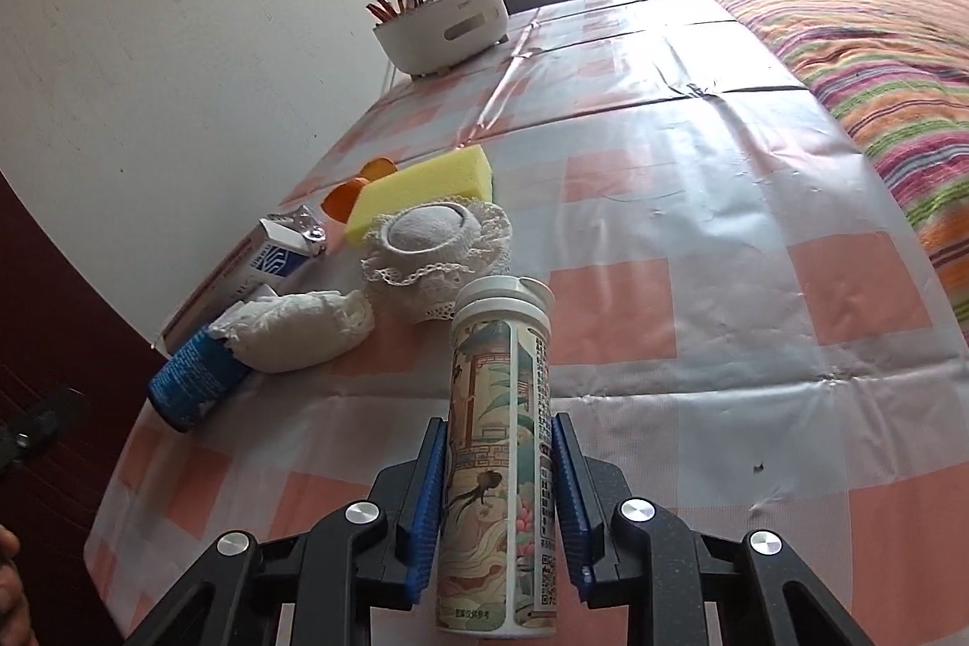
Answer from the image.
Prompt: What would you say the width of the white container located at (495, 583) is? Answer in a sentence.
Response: Width-wise, the white container located at (495, 583) comes in at 2.6 centimeters.

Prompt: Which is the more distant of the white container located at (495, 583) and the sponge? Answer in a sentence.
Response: In this photo, of the white container located at (495, 583) and the sponge, the more distant one is the sponge.

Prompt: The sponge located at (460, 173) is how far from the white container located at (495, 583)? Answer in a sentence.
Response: The segment joining the white container located at (495, 583) and the sponge located at (460, 173) has a length of 22.1 centimeters.

